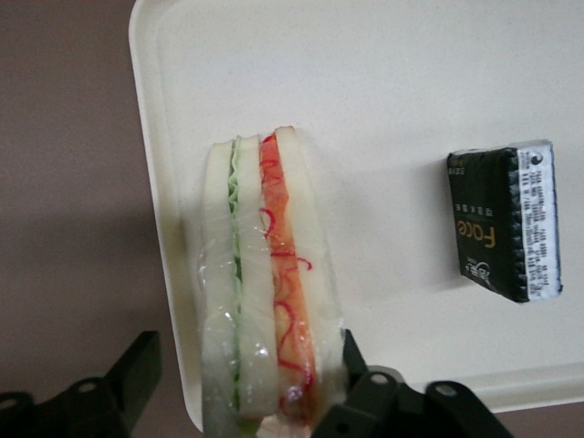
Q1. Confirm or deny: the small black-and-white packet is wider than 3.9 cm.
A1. Yes.

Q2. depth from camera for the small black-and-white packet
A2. 16.4 cm.

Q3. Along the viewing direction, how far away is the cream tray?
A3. 20.3 cm.

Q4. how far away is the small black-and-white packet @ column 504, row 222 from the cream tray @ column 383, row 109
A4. 8.9 cm.

